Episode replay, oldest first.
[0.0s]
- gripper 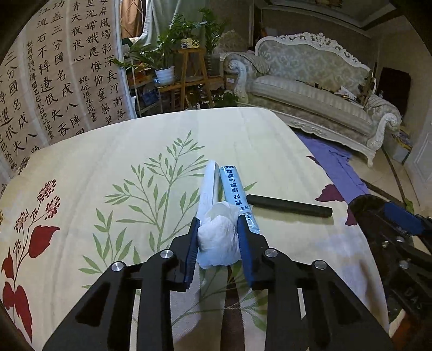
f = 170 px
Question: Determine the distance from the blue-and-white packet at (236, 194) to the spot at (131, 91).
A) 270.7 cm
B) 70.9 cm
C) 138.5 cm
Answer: C)

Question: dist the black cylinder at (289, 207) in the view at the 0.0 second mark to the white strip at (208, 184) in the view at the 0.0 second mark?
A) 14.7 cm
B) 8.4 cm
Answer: B)

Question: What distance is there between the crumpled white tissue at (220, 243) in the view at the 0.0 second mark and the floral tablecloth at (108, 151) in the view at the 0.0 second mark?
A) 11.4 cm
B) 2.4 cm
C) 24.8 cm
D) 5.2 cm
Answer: C)

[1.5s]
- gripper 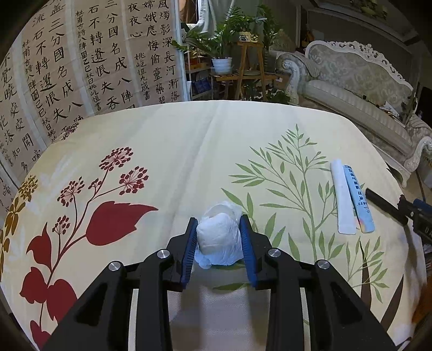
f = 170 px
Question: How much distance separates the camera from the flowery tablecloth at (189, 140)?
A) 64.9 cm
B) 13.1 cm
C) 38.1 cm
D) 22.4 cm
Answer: D)

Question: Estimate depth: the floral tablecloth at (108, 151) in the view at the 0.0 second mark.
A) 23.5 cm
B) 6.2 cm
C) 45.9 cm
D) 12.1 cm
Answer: A)

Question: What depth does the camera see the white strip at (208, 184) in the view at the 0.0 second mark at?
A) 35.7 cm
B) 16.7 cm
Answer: B)

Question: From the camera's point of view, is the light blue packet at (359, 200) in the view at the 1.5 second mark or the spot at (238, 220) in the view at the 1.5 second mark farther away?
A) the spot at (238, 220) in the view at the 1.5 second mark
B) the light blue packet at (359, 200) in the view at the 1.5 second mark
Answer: B)

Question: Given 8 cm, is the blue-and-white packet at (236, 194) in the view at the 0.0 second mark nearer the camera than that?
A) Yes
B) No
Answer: B)

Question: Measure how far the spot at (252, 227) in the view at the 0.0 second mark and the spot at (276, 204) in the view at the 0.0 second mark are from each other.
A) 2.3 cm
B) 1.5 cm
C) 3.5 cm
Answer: C)

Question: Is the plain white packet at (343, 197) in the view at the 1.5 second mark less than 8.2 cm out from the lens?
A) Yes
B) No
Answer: B)

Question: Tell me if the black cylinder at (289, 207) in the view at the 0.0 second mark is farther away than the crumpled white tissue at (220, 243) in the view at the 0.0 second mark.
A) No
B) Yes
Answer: B)

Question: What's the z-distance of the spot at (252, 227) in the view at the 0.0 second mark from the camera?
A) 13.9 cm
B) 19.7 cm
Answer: A)

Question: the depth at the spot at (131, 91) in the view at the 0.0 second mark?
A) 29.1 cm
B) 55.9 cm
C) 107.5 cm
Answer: C)

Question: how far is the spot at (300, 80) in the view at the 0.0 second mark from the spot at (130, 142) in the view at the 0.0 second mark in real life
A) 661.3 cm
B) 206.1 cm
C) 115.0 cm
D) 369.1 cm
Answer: B)

